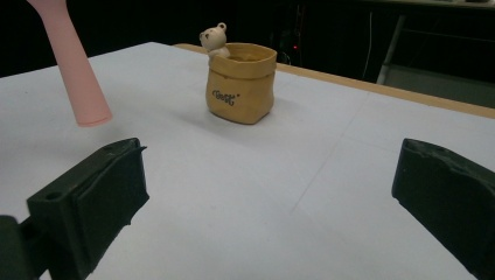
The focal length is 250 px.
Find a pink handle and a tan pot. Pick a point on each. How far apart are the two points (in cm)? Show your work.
Pink handle: pixel (88, 102), depth ≈ 22.8 cm
Tan pot: pixel (241, 74), depth ≈ 26.8 cm
Gap across the image ≈ 14.2 cm
Depth gap = 26.8 − 22.8 = 4.0 cm
Distance = √(gap across the image² + depth gap²) = √(14.2² + 4.0²) = 14.8 cm
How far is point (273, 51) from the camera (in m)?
0.29
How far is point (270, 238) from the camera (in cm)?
17.7
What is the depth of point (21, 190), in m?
0.21
